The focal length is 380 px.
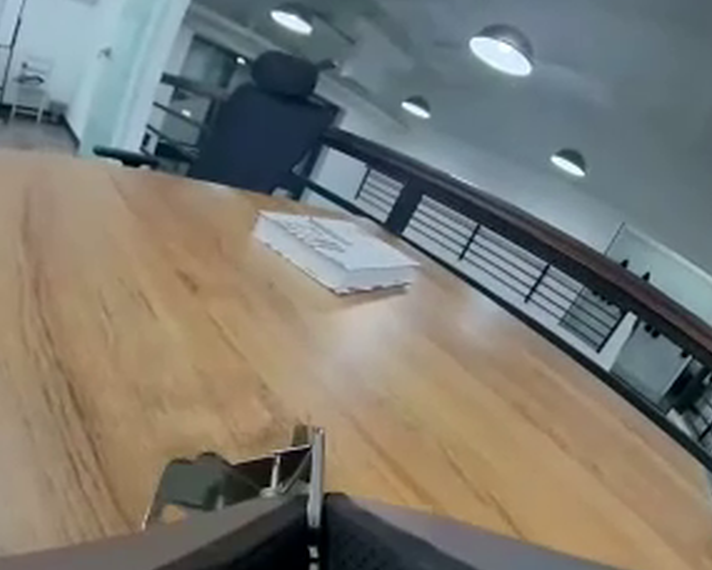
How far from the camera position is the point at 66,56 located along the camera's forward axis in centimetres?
438.3

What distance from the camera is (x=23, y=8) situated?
142.33 inches

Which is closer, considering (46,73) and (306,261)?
(306,261)

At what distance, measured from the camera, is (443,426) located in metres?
0.321

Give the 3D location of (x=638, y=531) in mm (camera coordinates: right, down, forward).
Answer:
(299, 247, 302)

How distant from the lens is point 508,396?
44.4cm

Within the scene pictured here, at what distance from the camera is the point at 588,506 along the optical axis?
0.304m

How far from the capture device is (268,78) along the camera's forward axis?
133.9cm

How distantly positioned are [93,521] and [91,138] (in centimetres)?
388.2

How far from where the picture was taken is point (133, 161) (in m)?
1.309

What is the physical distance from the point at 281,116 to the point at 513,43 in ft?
8.114

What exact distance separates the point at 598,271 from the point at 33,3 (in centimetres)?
707.7

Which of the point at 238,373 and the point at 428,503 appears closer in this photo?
the point at 428,503

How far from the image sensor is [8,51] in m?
3.738

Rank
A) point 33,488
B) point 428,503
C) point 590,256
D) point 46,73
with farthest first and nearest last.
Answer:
1. point 46,73
2. point 590,256
3. point 428,503
4. point 33,488

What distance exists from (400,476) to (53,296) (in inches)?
11.25

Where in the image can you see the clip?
(221, 478)

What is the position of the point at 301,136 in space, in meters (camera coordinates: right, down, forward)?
(-0.180, -0.506, 1.243)
